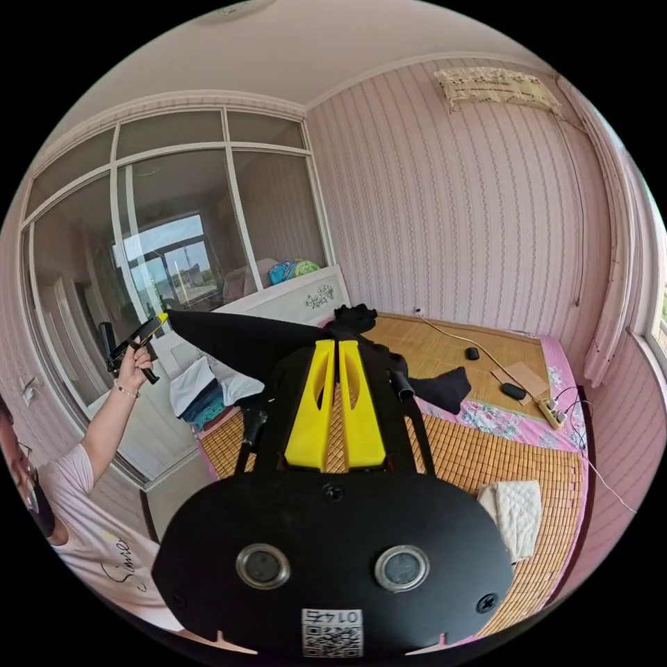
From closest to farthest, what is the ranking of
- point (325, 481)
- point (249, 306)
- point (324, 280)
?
point (325, 481)
point (249, 306)
point (324, 280)

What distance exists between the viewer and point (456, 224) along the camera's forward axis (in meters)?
1.074

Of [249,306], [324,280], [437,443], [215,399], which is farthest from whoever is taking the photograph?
[324,280]

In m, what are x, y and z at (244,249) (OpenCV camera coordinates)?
(-0.699, -0.700, 1.319)

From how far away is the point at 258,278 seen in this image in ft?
4.643

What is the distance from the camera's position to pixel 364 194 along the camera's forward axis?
4.537 ft

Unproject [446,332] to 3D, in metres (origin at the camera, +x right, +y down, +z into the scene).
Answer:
(0.840, -0.061, 1.334)

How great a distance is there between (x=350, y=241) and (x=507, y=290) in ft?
4.644

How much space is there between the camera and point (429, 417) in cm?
78.3

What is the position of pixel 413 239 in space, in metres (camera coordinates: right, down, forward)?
(0.616, -0.800, 1.351)

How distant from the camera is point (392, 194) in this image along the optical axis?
124.5 centimetres

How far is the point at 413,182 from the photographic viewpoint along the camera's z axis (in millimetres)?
1089

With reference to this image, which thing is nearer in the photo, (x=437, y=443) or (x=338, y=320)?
(x=437, y=443)

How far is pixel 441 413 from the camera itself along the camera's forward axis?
0.773m

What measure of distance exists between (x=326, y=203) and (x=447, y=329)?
160.2 cm

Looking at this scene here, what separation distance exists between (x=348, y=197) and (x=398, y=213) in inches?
20.00

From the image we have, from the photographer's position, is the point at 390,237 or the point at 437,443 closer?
the point at 437,443

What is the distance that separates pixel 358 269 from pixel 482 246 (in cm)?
113.1

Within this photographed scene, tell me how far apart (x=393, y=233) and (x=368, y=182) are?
0.499 meters

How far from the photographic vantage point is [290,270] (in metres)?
1.717

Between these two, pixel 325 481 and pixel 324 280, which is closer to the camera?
pixel 325 481

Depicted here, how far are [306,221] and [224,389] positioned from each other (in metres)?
1.686

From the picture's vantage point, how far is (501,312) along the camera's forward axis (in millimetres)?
1141
